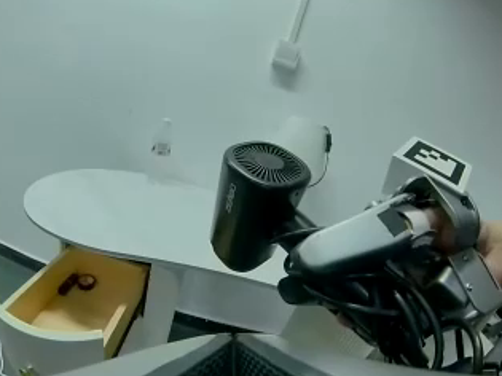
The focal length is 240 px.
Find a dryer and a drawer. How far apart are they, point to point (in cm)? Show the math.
Dryer: at (255, 203), depth ~ 17.6 cm
Drawer: at (62, 297), depth ~ 52.8 cm
Gap in the image plane ~ 49.5 cm
Depth gap = 52.8 - 17.6 = 35.2 cm
Total distance = sqrt(gap in the image plane**2 + depth gap**2) = sqrt(49.5**2 + 35.2**2) = 60.7 cm
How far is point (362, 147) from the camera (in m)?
0.874
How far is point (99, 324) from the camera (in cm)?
50.8
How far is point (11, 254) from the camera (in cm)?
109.1
